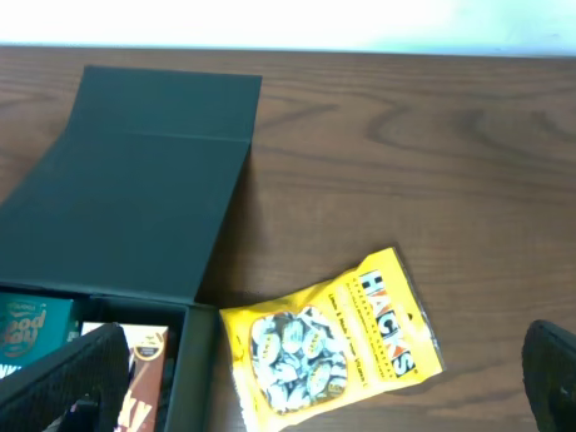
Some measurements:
- how far sideways is the brown Pocky box located at (145, 337) from the tool tip
- Close to 5.8 inches to the left.
- Teleop check — nudging the hand 18 inches forward, would it still be short of the brown Pocky box located at (145, 337)? Answer yes or no.
- no
